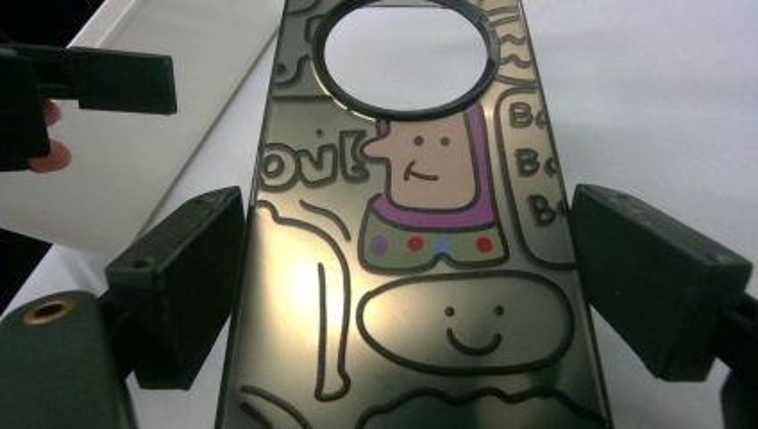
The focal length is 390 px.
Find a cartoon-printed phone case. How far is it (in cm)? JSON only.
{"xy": [412, 326], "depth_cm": 7.4}
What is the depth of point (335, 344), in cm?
7.5
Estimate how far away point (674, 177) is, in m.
0.131
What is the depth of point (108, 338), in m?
0.054
